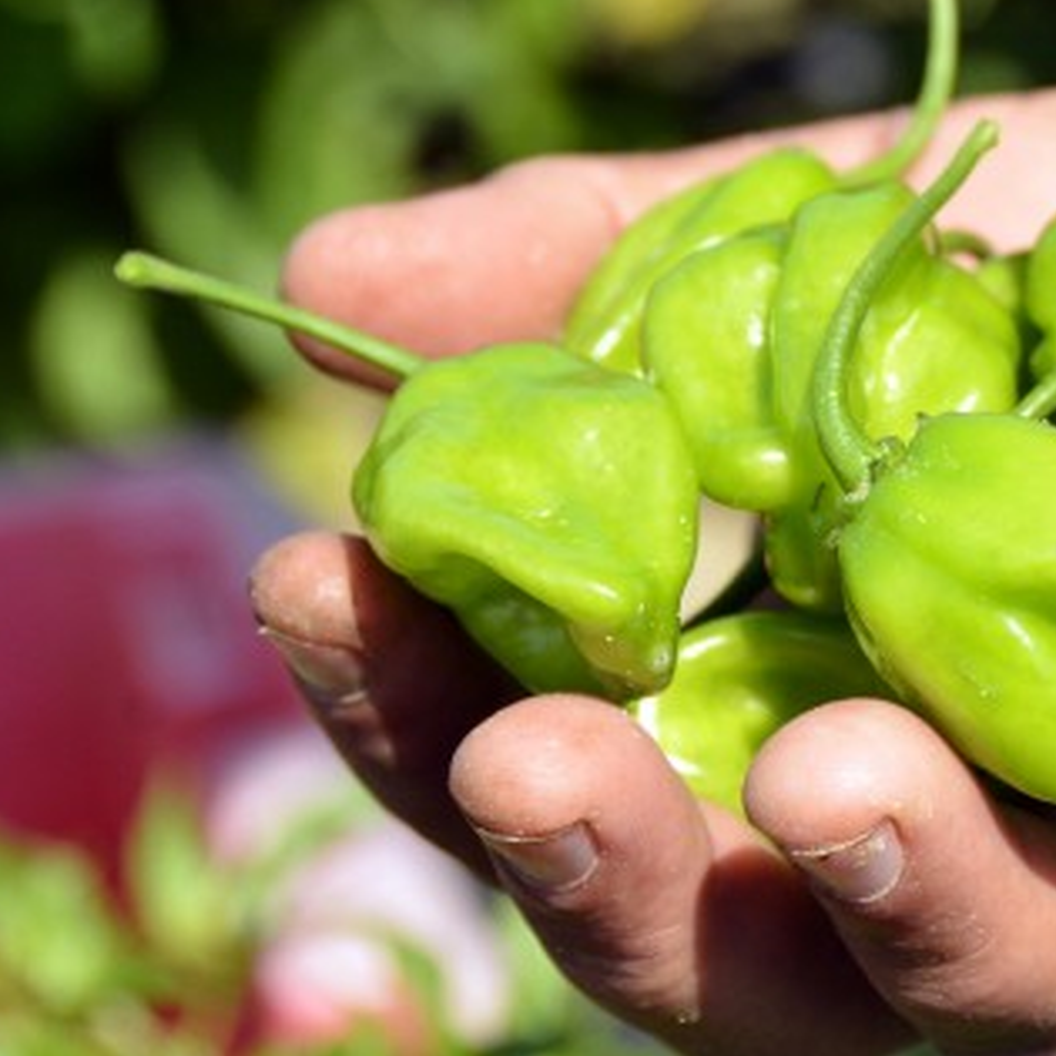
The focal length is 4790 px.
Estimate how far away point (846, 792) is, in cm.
35.3
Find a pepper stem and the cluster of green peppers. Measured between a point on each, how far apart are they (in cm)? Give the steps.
Pepper stem: at (856, 310), depth ~ 38.3 cm
Cluster of green peppers: at (886, 481), depth ~ 37.9 cm
Difference in the image plane ~ 1.4 cm
Depth difference = 38.3 - 37.9 = 0.4 cm
Straight-line distance = sqrt(difference in the image plane**2 + depth difference**2) = sqrt(1.4**2 + 0.4**2) = 1.5 cm
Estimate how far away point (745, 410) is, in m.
0.41
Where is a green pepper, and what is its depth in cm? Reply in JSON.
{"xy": [1040, 595], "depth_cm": 37.5}
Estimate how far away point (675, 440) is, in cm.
39.9
